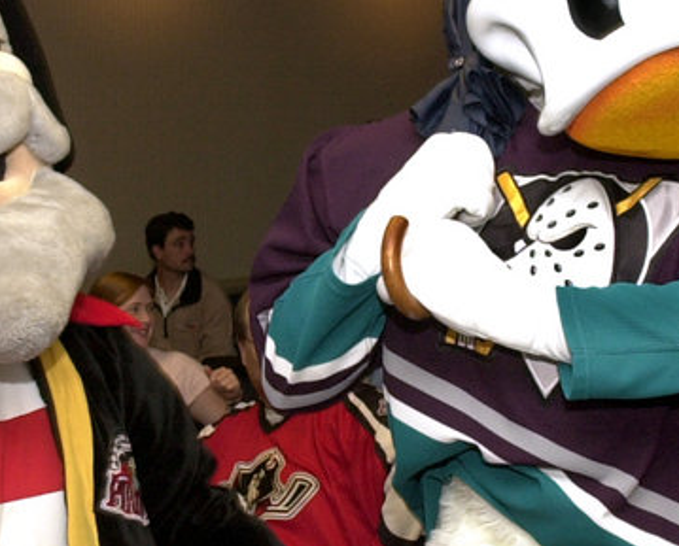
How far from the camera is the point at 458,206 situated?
1744mm

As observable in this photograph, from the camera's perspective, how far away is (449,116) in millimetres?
1899

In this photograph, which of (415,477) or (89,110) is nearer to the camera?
(415,477)

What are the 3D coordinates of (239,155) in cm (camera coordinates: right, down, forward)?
(-56, -65, 965)

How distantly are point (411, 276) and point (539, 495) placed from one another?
0.28 m

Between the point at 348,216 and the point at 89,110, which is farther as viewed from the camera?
the point at 89,110

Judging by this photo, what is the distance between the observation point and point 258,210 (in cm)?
978

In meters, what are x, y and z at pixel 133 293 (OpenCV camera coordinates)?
(-0.61, 0.06, 5.10)

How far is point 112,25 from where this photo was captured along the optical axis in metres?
8.90

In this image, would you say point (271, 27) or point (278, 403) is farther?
point (271, 27)

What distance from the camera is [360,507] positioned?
3.39 m

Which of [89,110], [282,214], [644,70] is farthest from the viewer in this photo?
[89,110]

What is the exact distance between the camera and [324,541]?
338cm

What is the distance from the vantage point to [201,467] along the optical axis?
2114 millimetres

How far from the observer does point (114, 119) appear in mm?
8890

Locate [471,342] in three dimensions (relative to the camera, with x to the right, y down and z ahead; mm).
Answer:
(138, 73, 1807)

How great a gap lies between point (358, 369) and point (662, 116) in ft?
1.44

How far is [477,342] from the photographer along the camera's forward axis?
1.80 m

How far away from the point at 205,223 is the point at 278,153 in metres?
0.78

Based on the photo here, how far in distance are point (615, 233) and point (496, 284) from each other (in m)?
0.21

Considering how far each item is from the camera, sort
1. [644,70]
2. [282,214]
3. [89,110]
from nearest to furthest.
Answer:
[644,70] < [282,214] < [89,110]

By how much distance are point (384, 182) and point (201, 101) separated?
7.59m

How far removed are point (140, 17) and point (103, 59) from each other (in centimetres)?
38
